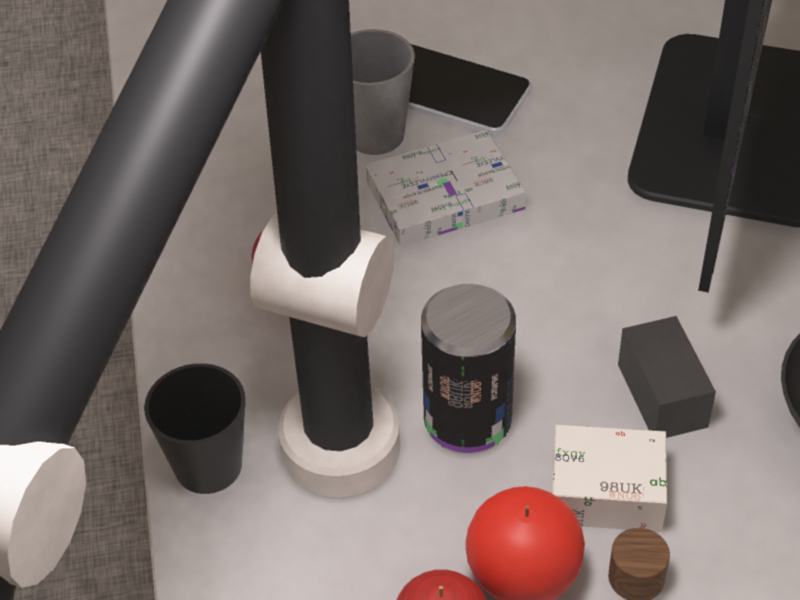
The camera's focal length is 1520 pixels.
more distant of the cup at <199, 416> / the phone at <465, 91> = phone
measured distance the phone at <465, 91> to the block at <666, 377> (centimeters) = 38.6
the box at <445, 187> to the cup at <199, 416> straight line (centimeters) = 30.3
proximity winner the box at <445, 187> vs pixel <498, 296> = pixel <498, 296>
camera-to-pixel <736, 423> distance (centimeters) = 113.5
